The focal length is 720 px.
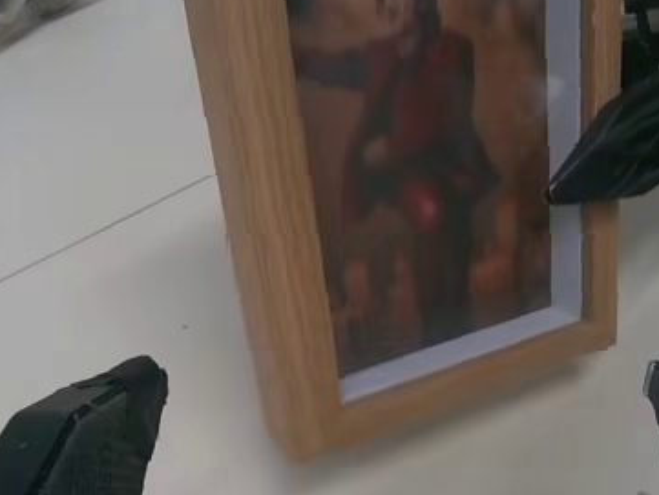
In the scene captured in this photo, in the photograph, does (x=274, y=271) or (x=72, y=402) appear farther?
(x=274, y=271)

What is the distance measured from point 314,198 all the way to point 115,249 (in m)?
0.169

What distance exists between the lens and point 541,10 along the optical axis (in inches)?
7.62

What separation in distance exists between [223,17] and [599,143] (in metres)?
0.102

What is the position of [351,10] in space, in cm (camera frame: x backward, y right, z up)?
(-17.6, 0.5, 5.5)

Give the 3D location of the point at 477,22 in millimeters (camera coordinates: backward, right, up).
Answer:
(-189, 38, 57)

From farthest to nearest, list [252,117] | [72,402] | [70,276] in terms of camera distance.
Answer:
1. [70,276]
2. [252,117]
3. [72,402]

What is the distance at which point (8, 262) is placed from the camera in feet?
1.070

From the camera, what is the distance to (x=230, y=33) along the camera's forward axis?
0.156 metres

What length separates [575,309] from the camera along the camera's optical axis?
21.7 centimetres

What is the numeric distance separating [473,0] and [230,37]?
6.7 centimetres

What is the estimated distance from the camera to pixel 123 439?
0.087 m

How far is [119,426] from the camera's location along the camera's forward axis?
8.6cm

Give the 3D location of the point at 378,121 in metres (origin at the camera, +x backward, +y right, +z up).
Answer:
(-0.185, 0.012, 0.031)

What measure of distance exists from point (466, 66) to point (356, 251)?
55 mm

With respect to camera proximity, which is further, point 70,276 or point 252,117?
point 70,276

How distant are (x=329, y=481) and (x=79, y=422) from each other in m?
0.153

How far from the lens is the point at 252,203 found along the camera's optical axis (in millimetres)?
169

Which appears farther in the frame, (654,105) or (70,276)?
(70,276)

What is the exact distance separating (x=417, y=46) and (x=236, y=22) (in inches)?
1.98

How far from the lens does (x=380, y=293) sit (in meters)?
0.197

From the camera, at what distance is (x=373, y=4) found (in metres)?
0.178

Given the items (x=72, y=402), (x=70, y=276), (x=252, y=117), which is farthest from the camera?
(x=70, y=276)
